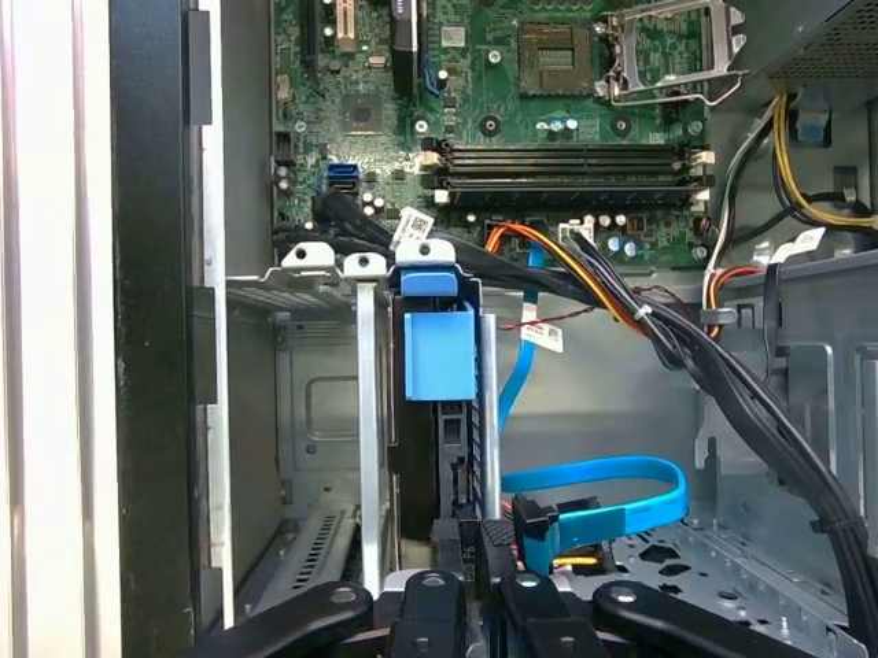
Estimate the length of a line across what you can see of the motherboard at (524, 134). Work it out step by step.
Physical span ≈ 24.2 cm
Edge pixels: (275, 134), (705, 134)
Span in pixels = 705 - 275 = 430 px
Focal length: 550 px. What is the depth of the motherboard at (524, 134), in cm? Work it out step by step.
Distance = focal length * physical span / span in pixels = 550 * 24.2 / 430 = 31.0 cm
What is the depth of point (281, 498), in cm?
30.2
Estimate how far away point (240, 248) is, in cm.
21.8
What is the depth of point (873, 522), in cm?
16.5
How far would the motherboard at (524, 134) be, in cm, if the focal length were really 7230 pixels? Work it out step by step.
Distance = focal length * physical span / span in pixels = 7230 * 24.2 / 430 = 406.9 cm
